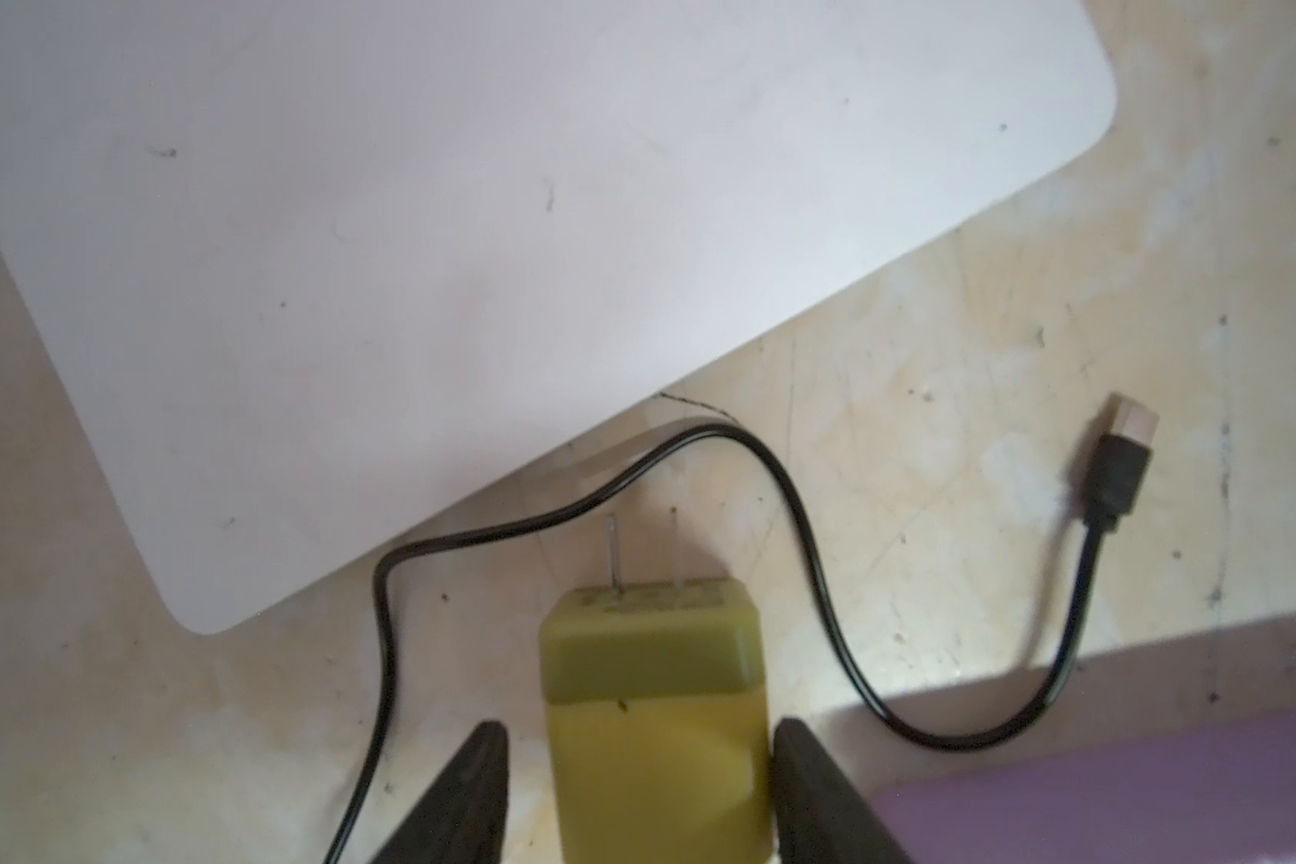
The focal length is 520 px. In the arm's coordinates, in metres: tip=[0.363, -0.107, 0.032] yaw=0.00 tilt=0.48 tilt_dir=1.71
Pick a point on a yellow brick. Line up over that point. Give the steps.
Yellow brick: at (656, 717)
Spot straight below the gripper: (633, 748)
Error right in the picture ≈ 0.005 m
Error up in the picture ≈ 0.008 m
Picture right, in the arm's axes = (cos(yaw), sin(yaw)) = (cos(0.00), sin(0.00)) = (1.000, 0.000)
Picture up, in the arm's axes = (-sin(yaw), cos(yaw)) = (0.000, 1.000)
Move = error right * picture right + error up * picture up = 0.005 * (1.000, 0.000) + 0.008 * (0.000, 1.000) = (0.005, 0.008) m
Target = tip + move = (0.363, -0.107) + (0.005, 0.008) = (0.368, -0.099) m
Distance to move = sqrt(0.005^2 + 0.008^2) = 0.009 m
Lined up to begin with (within 0.02 m)? 0.009 < 0.02, so yes
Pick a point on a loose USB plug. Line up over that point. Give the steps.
Loose USB plug: at (1122, 454)
Spot straight below the gripper: (633, 748)
Error right in the picture ≈ 0.099 m
Error up in the picture ≈ 0.050 m
Picture right, in the arm's axes = (cos(yaw), sin(yaw)) = (cos(0.00), sin(0.00)) = (1.000, 0.000)
Picture up, in the arm's axes = (-sin(yaw), cos(yaw)) = (0.000, 1.000)
Move = error right * picture right + error up * picture up = 0.099 * (1.000, 0.000) + 0.050 * (0.000, 1.000) = (0.099, 0.050) m
Target = tip + move = (0.363, -0.107) + (0.099, 0.050) = (0.462, -0.057) m
Distance to move = sqrt(0.099^2 + 0.050^2) = 0.111 m
Lined up to begin with (within 0.02 m)? 0.111 >= 0.02, so no
